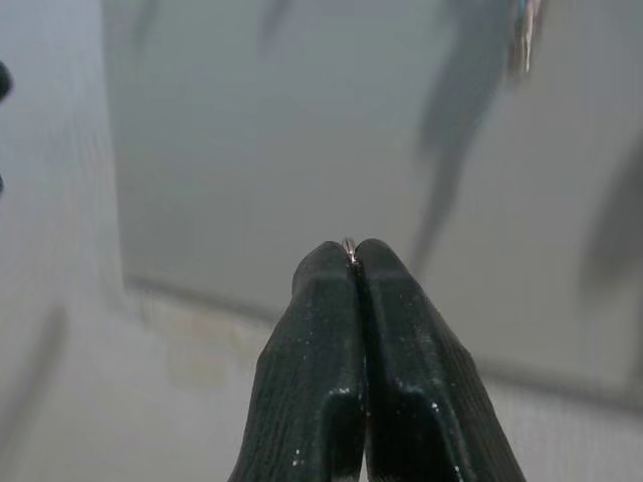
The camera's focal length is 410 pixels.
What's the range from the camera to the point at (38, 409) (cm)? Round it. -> 25 cm
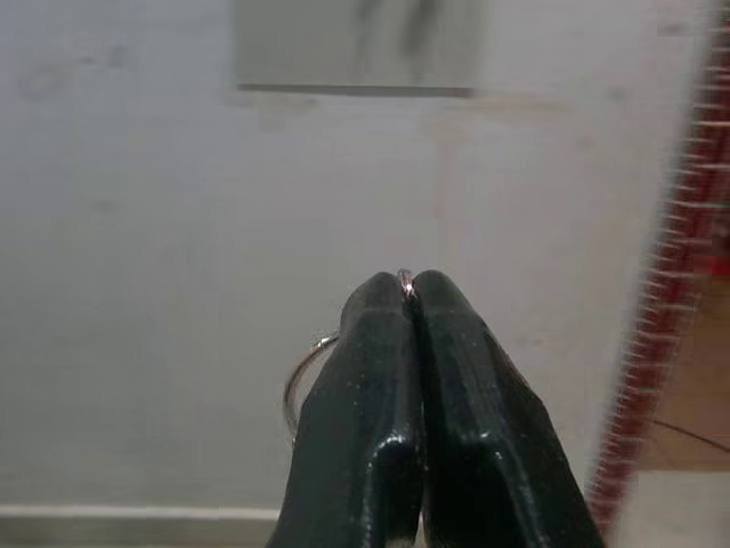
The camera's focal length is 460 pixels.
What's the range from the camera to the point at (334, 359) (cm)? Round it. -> 7 cm
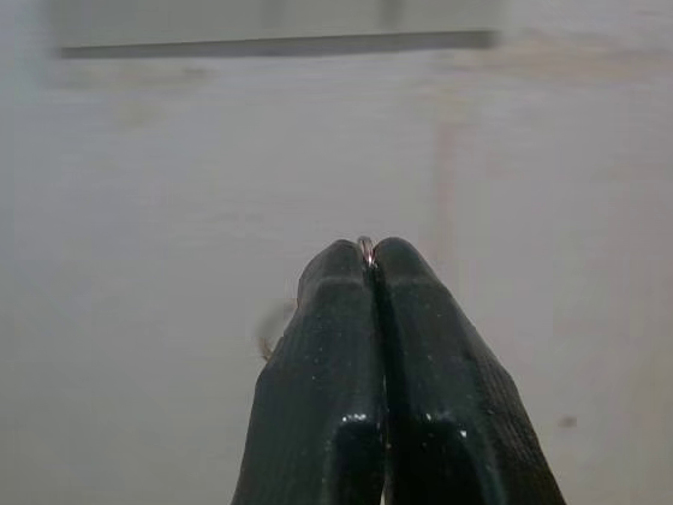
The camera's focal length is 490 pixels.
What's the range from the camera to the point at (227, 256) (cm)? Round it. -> 39 cm
